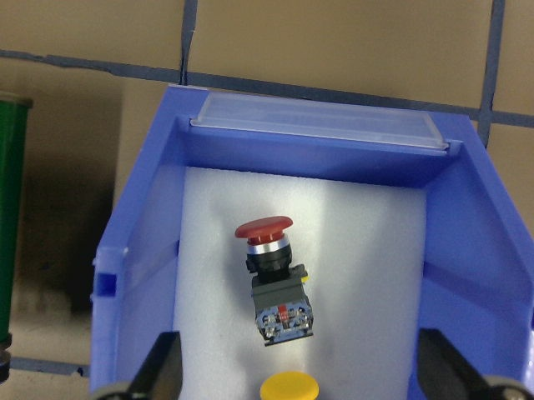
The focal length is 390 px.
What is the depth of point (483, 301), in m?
0.205
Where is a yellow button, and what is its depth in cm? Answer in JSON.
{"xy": [292, 385], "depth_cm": 25.8}
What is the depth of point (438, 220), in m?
0.259
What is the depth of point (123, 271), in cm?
16.7
